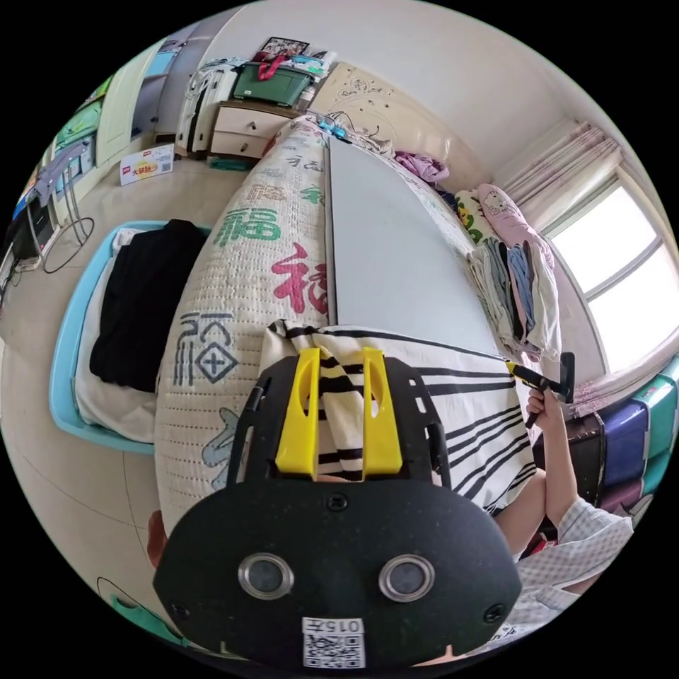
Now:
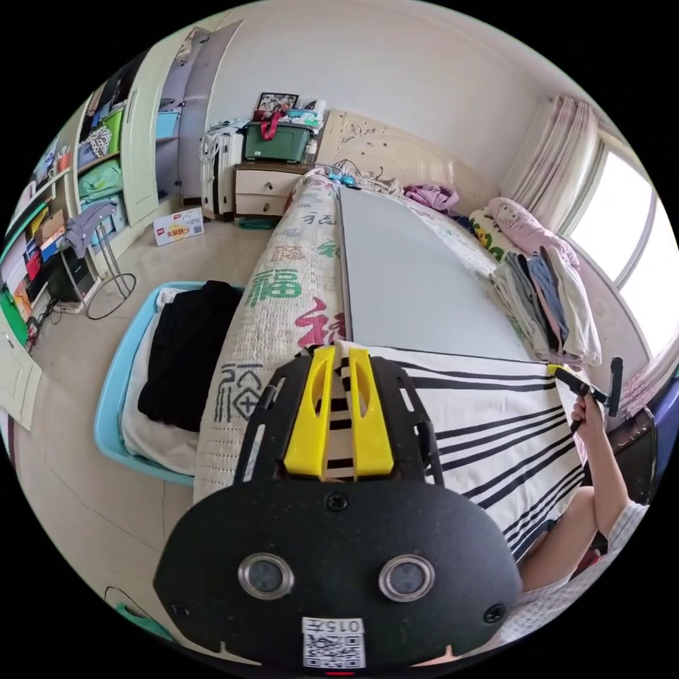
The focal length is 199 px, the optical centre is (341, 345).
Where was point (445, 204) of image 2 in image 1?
[434, 177]
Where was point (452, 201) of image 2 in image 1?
[441, 176]
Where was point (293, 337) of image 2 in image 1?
[269, 284]
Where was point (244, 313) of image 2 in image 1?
[211, 254]
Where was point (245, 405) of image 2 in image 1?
[210, 364]
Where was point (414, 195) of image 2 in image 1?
[405, 161]
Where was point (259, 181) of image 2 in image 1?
[242, 120]
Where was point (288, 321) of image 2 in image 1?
[264, 266]
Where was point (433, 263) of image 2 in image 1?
[417, 231]
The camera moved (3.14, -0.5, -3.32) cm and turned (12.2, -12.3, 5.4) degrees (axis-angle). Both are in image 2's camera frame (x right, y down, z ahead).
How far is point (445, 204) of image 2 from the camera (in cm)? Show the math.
In image 1: (434, 177)
Lens distortion: too large to triangulate
Estimated depth ~ 173.5 cm
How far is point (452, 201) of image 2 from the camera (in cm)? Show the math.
In image 1: (441, 176)
Lens distortion: too large to triangulate
Estimated depth ~ 171.9 cm
